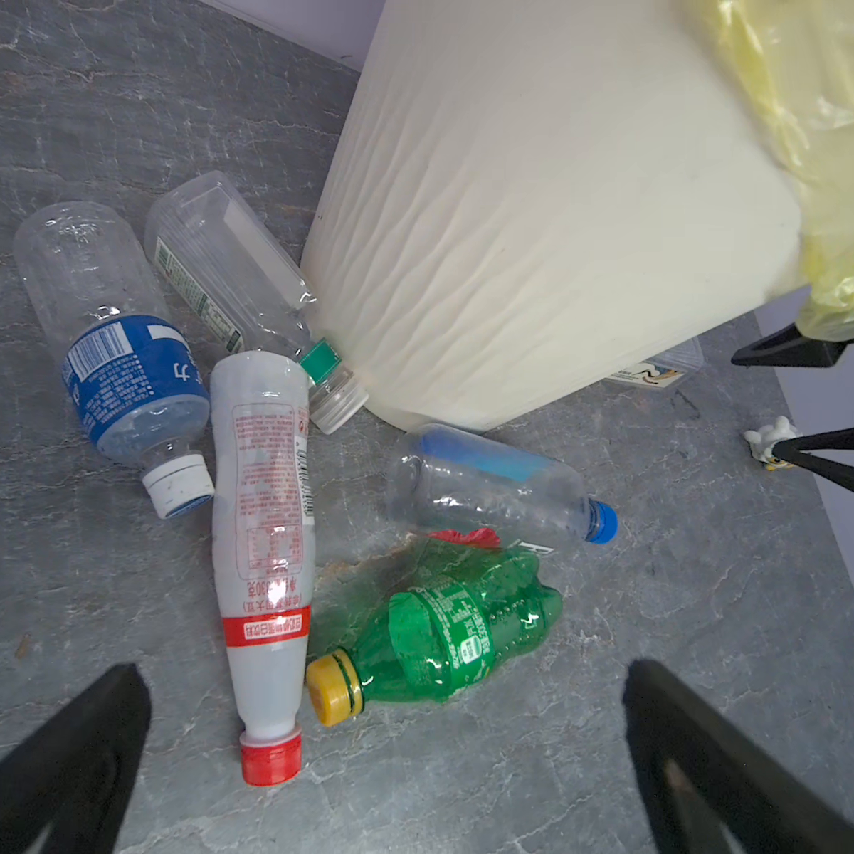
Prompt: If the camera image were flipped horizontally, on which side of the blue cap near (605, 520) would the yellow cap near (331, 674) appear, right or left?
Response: Right.

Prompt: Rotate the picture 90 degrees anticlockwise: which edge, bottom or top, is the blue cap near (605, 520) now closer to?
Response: Top.

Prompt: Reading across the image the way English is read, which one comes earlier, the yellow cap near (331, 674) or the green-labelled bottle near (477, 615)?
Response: The yellow cap.

